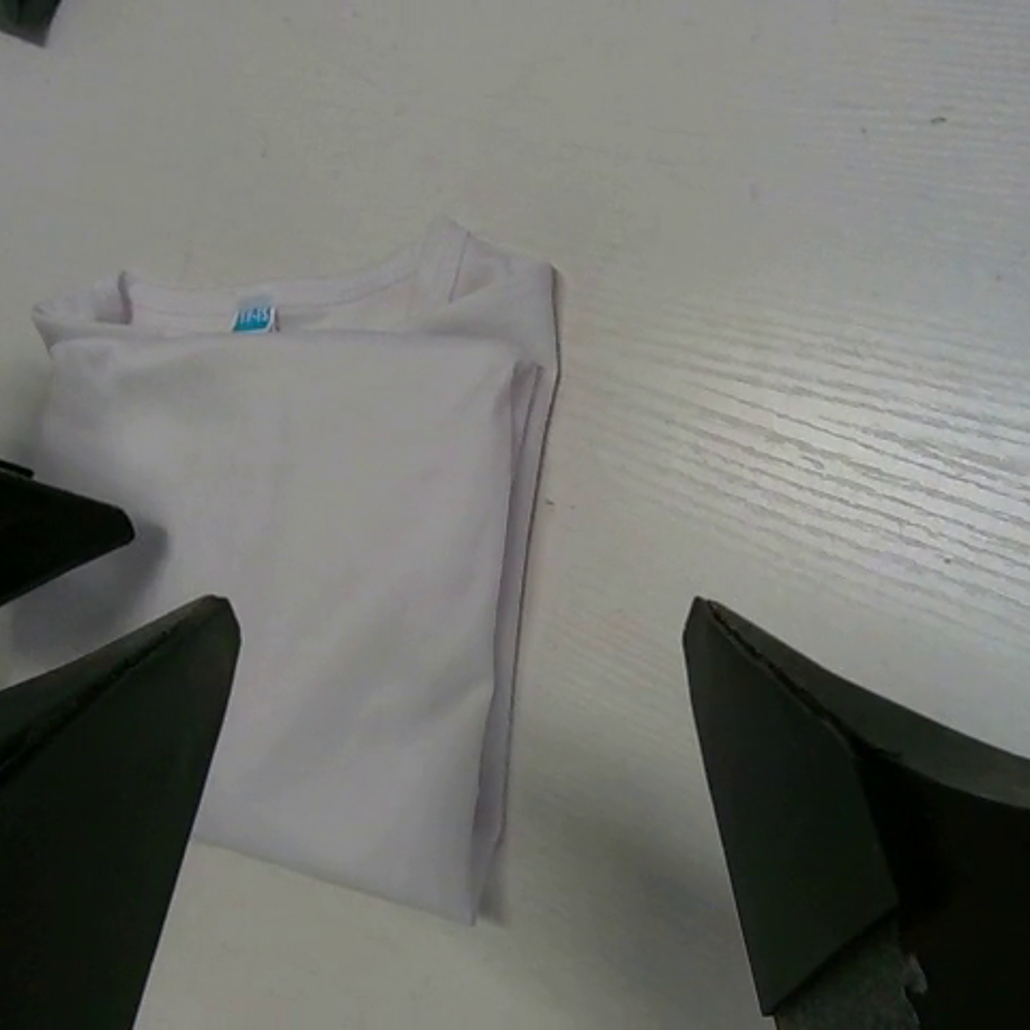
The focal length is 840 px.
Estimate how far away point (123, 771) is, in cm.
10.6
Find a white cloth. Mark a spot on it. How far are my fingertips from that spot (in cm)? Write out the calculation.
Where the fingertips would meet: pixel (458, 621), depth ≈ 14.9 cm
White cloth: pixel (333, 471), depth ≈ 31.9 cm
Forward = object depth - fingertip depth = 31.9 - 14.9 = 17.0 cm
Right of the fingertips ≈ -5.5 cm
Down from the fingertips ≈ -3.8 cm
Straight-line distance = √(forward² + right² + down²) = √(17.0² + (-5.5)² + (-3.8)²) = 18.3 cm
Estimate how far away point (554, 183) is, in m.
0.290
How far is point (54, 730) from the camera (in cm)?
8.9
